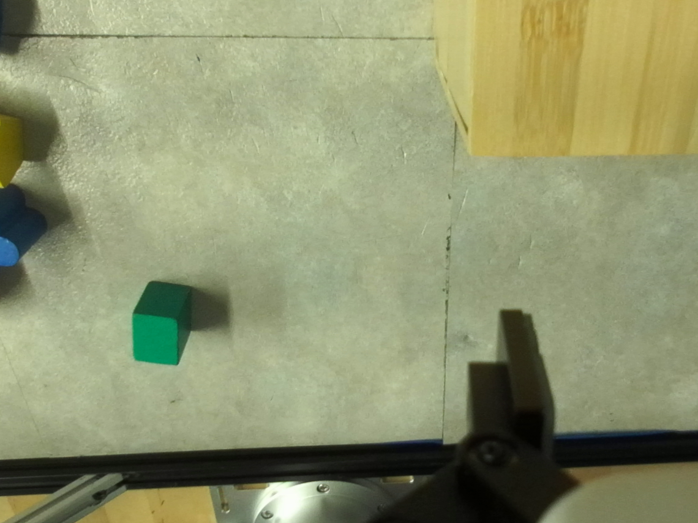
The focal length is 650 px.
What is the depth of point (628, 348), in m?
0.497
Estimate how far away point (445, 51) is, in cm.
30.9
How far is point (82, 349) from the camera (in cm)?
45.6
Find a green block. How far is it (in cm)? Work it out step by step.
Location: (164, 304)
Edges: (156, 363), (166, 283)
Size in pixels = √((166 - 156)² + (363 - 283)²) = 81 px
Actual size ≈ 5.3 cm
Distance from the camera = focal length · actual size / size in pixels = 650 · 5.3 / 81 = 42.5 cm
